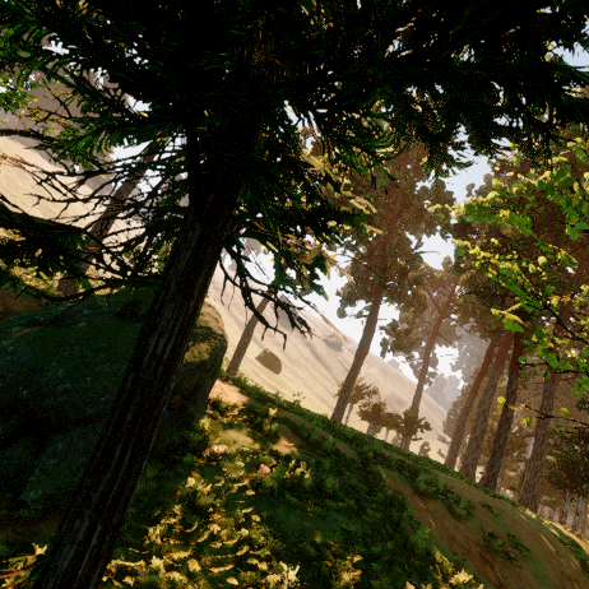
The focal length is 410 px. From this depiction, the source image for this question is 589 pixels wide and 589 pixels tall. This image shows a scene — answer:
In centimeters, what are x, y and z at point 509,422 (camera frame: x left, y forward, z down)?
(-1078, 1956, 648)

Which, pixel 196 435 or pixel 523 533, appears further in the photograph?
pixel 523 533

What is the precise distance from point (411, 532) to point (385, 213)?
101ft

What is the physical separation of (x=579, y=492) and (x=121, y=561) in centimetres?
3184

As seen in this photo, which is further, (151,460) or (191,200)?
(151,460)

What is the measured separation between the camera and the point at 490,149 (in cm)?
419

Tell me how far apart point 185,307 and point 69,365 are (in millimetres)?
4580

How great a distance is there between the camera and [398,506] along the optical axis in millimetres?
9171

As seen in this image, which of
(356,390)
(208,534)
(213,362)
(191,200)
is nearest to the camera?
(191,200)

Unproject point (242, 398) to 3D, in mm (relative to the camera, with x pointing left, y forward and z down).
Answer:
(1380, 10794, 2844)

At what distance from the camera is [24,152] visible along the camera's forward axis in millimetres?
66514

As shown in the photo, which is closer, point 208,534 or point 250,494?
point 208,534

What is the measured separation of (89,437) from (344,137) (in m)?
6.52

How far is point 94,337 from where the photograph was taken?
760 cm

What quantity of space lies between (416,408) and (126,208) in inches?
1709

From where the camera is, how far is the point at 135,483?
324cm

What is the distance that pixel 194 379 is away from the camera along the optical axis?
7.85 meters

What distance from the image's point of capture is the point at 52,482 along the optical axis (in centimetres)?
576

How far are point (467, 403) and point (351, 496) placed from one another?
31.1 metres

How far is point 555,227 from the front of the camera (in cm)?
2287

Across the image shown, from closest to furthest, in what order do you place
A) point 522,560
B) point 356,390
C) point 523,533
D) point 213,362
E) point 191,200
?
point 191,200 → point 213,362 → point 522,560 → point 523,533 → point 356,390

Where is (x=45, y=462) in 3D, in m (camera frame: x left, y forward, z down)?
(3.71, 5.96, 2.53)

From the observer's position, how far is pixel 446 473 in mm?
16387
